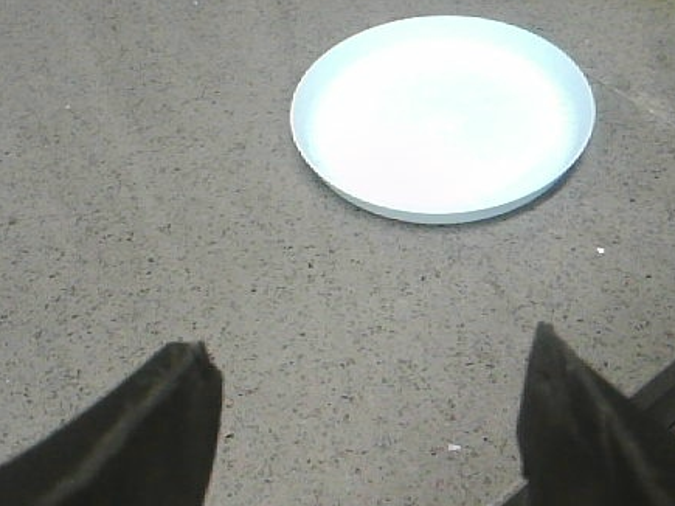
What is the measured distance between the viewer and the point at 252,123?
491 millimetres

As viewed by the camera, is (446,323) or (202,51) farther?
(202,51)

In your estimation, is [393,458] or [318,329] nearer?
[393,458]

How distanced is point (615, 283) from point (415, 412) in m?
0.125

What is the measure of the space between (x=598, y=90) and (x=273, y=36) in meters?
0.232

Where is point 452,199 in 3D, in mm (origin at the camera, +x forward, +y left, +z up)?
(426, -65, 30)

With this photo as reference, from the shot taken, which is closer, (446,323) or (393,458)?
(393,458)

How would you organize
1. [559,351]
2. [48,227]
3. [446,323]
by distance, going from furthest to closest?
[48,227] > [446,323] > [559,351]

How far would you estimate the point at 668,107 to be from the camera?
46.2 cm

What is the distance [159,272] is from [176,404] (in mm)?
325

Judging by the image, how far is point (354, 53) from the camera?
50.6 centimetres

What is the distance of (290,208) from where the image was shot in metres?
0.440

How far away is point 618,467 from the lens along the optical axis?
0.284ft

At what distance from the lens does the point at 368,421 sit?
0.350 metres

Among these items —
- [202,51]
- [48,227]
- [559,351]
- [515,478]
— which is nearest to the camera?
[559,351]

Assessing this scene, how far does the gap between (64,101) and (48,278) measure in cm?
15.6

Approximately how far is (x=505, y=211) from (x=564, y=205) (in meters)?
0.036

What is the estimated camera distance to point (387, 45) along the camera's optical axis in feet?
1.680

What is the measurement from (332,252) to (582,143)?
0.155 metres

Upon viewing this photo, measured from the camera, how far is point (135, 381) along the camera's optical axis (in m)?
0.102

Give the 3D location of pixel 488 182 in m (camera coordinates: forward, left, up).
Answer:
(0.432, -0.086, 0.040)

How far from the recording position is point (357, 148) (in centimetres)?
46.0

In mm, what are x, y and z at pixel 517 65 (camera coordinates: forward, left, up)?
(490, -118, 122)
